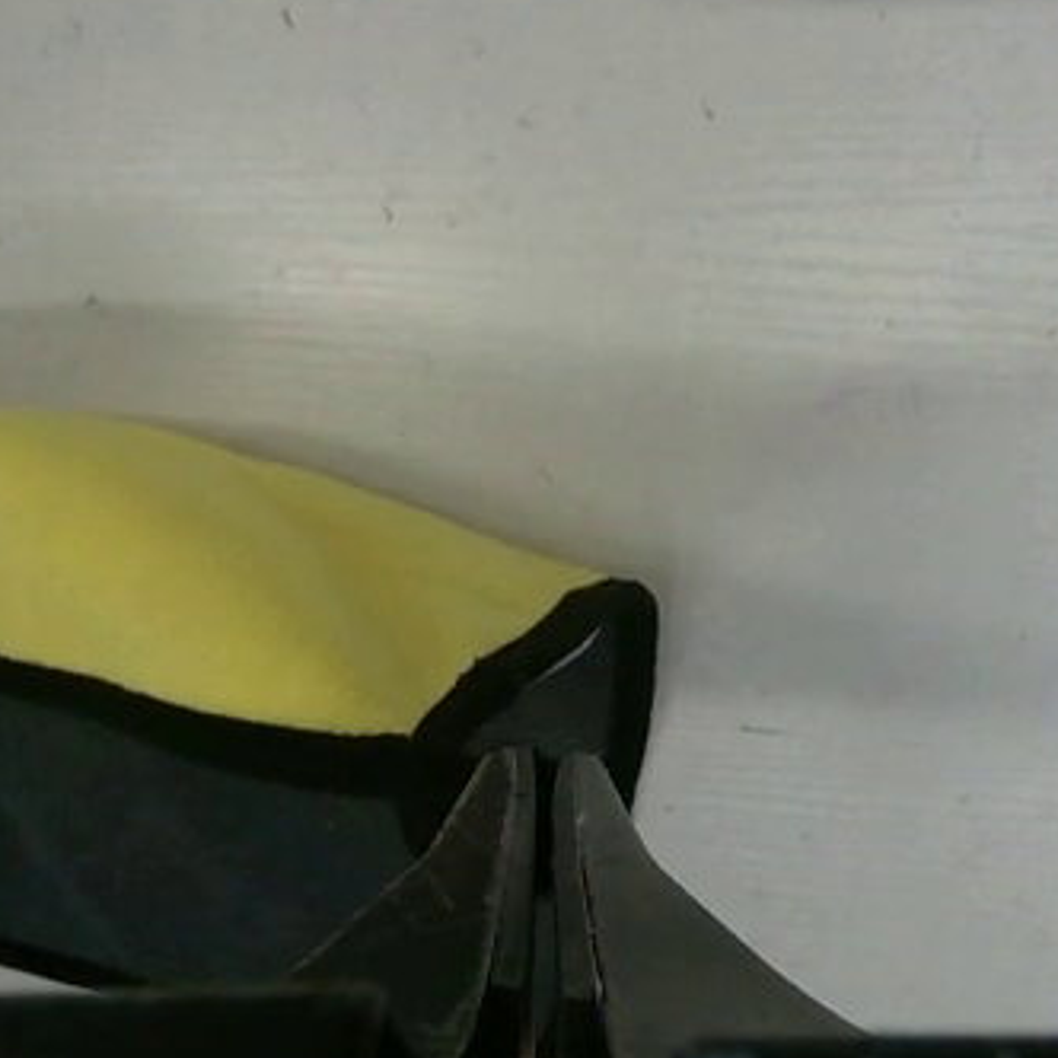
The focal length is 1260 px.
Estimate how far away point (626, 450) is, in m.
0.308
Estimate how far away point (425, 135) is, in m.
0.304
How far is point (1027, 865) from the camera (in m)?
0.306
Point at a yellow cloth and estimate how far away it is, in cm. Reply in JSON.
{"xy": [160, 565], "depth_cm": 26.6}
